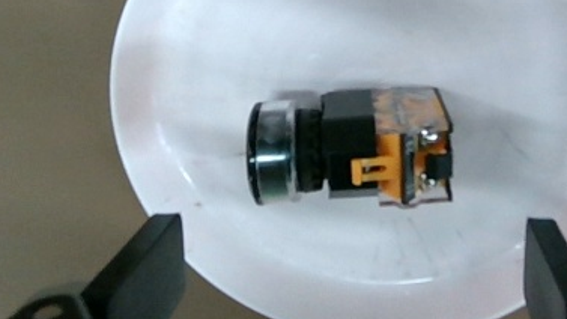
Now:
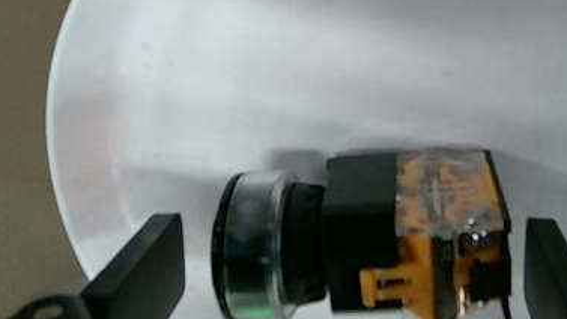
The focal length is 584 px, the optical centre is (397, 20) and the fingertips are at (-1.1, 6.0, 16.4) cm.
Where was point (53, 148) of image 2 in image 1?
[114, 86]
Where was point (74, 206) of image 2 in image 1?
[125, 133]
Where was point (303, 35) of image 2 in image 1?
[303, 4]
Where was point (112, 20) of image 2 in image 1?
out of view
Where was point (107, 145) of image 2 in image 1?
[150, 87]
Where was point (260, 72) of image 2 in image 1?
[271, 32]
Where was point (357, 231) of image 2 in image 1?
[349, 131]
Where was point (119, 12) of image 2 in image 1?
out of view
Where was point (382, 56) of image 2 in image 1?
[361, 21]
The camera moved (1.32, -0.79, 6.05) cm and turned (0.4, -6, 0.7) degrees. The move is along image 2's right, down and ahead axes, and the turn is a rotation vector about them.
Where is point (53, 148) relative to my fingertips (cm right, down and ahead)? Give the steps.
Same point in image 1: (114, 86)
Lens distortion: small
Without the rotation = (114, 86) rotated by (-0.4, 6, -0.7) degrees = (187, 90)
Parallax in x = 187 - 53 = 134 px
Pixels from centre = 187 - 397 = -210 px
Depth = (focal length · move right - pixels from centre · move ahead) / parallax = (584 · 1.32 - (-210) · 6.05) / 134 = (770.88 - (-1270.5)) / 134 = 2041.38 / 134 = 15.2 cm
Right of the camera ≈ -9.1 cm
Down from the camera ≈ 3.4 cm
Offset = (right, down, depth) - fingertips = (-9.1, 3.4, 15.2) - (-1.1, 6.0, 16.4) = (-8.0, -2.6, -1.2) cm
Between the fingers? no
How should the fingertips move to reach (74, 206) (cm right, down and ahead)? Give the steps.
Same point in image 1: (125, 133)
Lens distortion: small
Without the rotation = (125, 133) rotated by (-0.4, 6, -0.7) degrees = (197, 135)
Parallax in x = 197 - 74 = 123 px
Pixels from centre = 197 - 397 = -200 px
Depth = (focal length · move right - pixels from centre · move ahead) / parallax = (584 · 1.32 - (-200) · 6.05) / 123 = (770.88 - (-1210)) / 123 = 1980.88 / 123 = 16.1 cm
Right of the camera = (x - centre x) · depth / focal length = (74 - 397) · 16.1 / 584 = -8.9 cm
Down from the camera = (y - centre y) · depth / focal length = (206 - 20) · 16.1 / 584 = 5.1 cm
Offset = (right, down, depth) - fingertips = (-8.9, 5.1, 16.1) - (-1.1, 6.0, 16.4) = (-7.8, -0.9, -0.3) cm
Between the fingers? no
